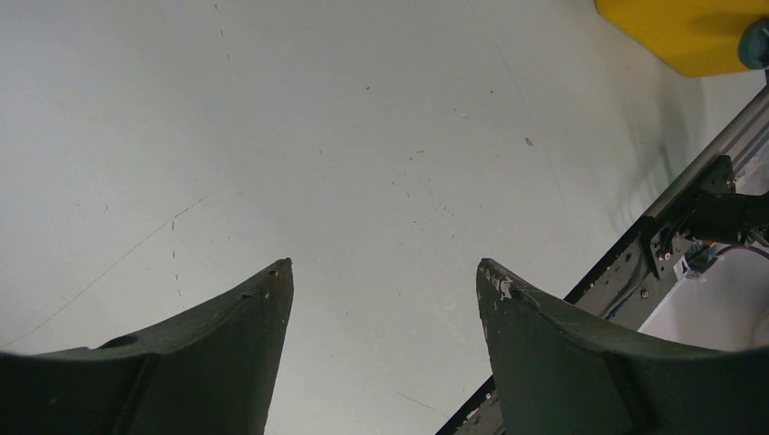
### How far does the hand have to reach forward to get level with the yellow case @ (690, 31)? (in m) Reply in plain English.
The forward offset of the yellow case @ (690, 31) from the gripper's fingertips along the tool axis is 0.30m.

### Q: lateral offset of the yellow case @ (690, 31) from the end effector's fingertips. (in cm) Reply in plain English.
The lateral offset of the yellow case @ (690, 31) from the gripper fingertips is 30cm to the right.

